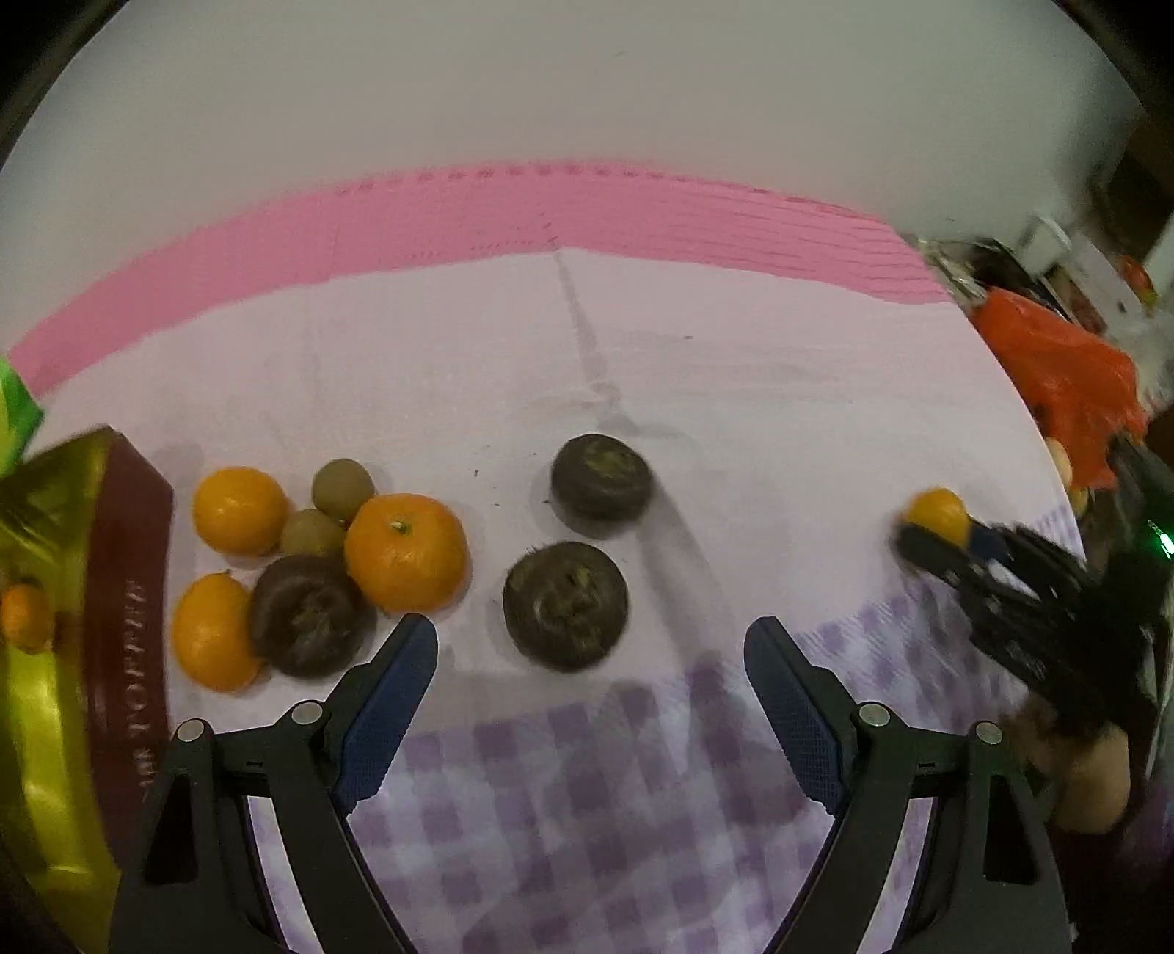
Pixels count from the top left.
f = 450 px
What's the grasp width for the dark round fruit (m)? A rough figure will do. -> 0.04 metres
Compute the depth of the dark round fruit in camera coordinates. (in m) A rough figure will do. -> 0.14 metres
